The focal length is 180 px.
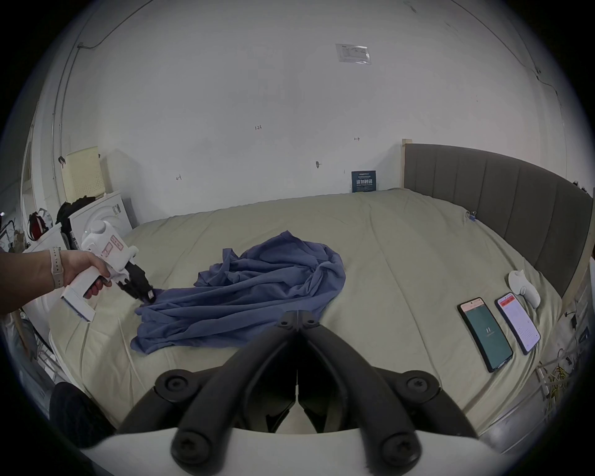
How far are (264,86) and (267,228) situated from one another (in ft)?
2.968

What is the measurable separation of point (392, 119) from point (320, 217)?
0.905 metres

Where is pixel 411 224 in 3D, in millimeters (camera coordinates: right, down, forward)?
(393, -49, 527)

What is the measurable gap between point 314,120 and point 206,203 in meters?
0.913

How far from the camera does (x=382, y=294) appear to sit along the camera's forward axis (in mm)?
311

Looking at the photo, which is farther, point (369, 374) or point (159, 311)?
point (159, 311)

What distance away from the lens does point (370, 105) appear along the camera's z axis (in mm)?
849

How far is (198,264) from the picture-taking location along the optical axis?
0.477 metres

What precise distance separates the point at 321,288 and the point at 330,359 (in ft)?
0.883

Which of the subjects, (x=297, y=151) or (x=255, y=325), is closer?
(x=255, y=325)

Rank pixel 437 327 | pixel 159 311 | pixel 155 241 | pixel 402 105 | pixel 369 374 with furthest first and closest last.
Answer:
pixel 402 105
pixel 155 241
pixel 159 311
pixel 437 327
pixel 369 374

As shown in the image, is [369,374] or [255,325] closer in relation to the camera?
[369,374]

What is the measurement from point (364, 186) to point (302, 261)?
0.941m

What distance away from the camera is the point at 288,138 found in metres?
0.967

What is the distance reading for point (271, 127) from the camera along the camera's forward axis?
931 millimetres

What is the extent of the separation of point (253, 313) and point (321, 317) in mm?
118

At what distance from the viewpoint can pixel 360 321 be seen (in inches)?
10.58

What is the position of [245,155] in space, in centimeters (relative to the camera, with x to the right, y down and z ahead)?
(-33.1, -52.5, 100.4)

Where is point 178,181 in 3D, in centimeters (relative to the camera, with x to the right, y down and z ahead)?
(-87.0, -41.3, 105.1)

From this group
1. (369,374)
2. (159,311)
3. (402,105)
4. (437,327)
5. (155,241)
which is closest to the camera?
(369,374)

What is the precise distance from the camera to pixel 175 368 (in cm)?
19.5

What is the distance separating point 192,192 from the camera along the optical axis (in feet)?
3.586

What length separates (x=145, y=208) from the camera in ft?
3.685
